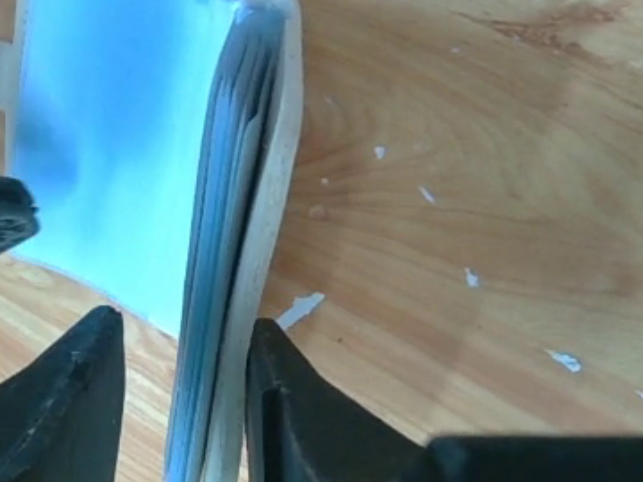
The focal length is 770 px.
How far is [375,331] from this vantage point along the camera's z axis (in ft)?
0.635

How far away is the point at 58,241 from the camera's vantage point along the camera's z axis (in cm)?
22.2

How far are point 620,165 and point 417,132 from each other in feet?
0.133

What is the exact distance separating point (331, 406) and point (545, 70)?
0.296 ft

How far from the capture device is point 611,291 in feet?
0.544

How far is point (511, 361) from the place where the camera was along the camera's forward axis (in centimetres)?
18.0

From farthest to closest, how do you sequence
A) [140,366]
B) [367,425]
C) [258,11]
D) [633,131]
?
[140,366]
[258,11]
[633,131]
[367,425]

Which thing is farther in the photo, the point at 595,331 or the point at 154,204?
the point at 154,204

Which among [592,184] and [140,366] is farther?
[140,366]

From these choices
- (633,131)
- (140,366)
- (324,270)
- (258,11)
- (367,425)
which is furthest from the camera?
(140,366)

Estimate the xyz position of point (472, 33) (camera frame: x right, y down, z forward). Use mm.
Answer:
(30, -42, 160)

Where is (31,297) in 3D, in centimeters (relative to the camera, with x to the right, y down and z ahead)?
(-9.8, 1.9, 24.9)

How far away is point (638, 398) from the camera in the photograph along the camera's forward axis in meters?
0.171

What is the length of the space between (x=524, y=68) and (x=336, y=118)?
0.139 ft

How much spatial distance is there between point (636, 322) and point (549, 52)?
0.057 meters

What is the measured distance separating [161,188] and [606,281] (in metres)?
0.109

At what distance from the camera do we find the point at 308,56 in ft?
0.579

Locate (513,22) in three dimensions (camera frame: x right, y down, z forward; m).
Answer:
(0.037, -0.043, 0.156)

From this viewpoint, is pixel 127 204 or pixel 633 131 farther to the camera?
pixel 127 204

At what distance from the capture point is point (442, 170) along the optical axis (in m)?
0.172

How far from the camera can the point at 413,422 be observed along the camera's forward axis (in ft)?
0.649

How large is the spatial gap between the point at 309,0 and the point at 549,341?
92 millimetres

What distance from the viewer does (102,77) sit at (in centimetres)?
19.6
